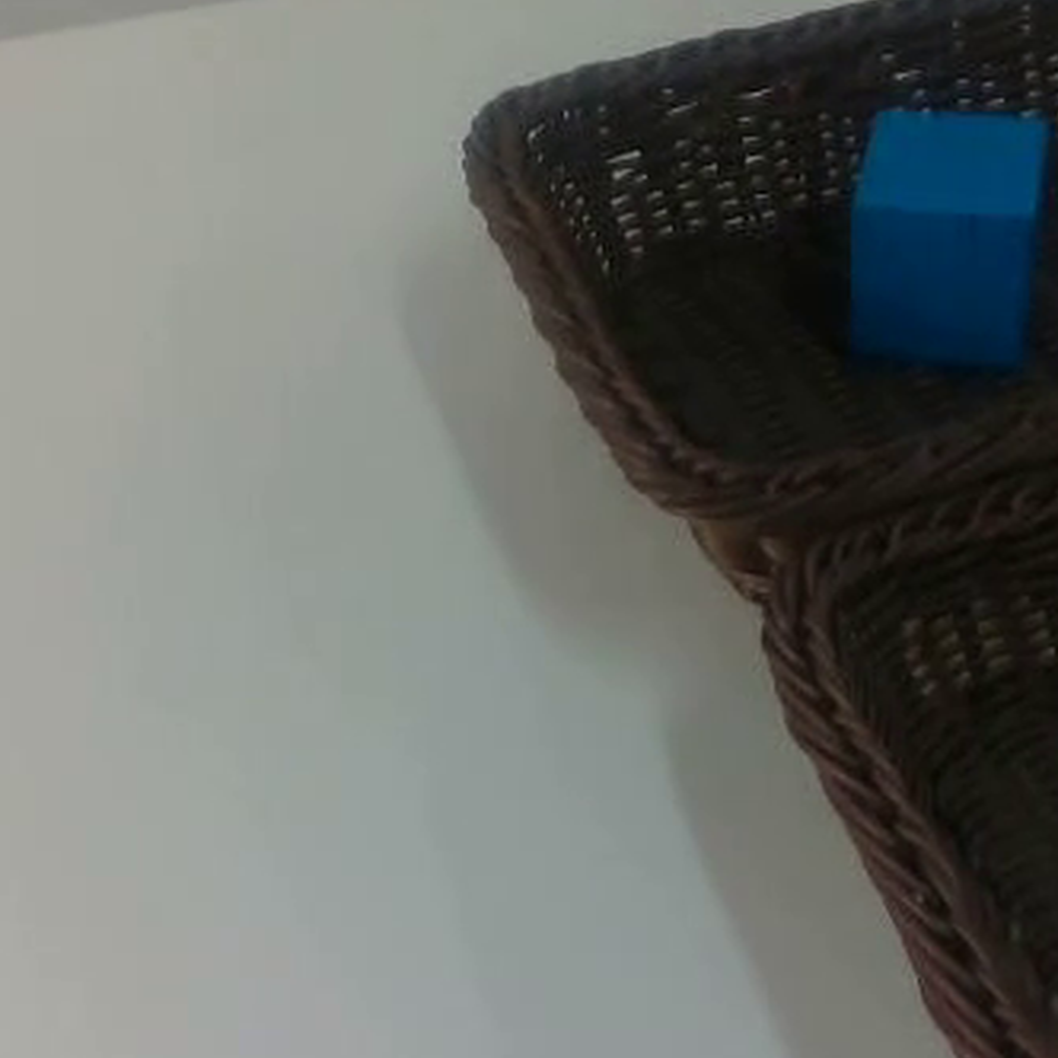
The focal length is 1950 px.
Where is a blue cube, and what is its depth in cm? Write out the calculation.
Position in the image: (948, 195)
Endpoints: (931, 360), (957, 113)
Apparent size = sqrt((957 - 931)**2 + (360 - 113)**2) = 248 px
Actual size ~ 6.9 cm
Distance = focal length * actual size / apparent size = 1950 * 6.9 / 248 = 54.3 cm
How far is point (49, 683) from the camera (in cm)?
51.4
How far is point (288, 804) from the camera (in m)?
0.489
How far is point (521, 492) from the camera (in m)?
0.560
